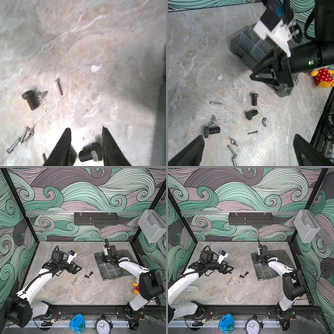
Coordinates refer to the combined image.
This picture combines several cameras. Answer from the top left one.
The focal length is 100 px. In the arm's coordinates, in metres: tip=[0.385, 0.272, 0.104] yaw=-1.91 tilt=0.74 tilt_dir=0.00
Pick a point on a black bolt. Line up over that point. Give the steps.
Black bolt: at (91, 152)
Going straight down, the gripper lands at: (98, 118)
Offset right in the image ≈ -0.012 m
Offset up in the image ≈ -0.050 m
Image right, in the arm's axes = (cos(yaw), sin(yaw)) = (cos(-1.91), sin(-1.91)) = (-0.333, -0.943)
Image up, in the arm's axes = (-sin(yaw), cos(yaw)) = (0.943, -0.333)
Move = offset right · image right + offset up · image up = -0.012 · (-0.333, -0.943) + (-0.050) · (0.943, -0.333) = (-0.043, 0.028) m
Target = tip + move = (0.385, 0.272) + (-0.043, 0.028) = (0.342, 0.300) m
Distance to move = √((-0.043)² + 0.028²) = 0.051 m
Already lined up (within 0.02 m)? 0.051 ≥ 0.02, so no
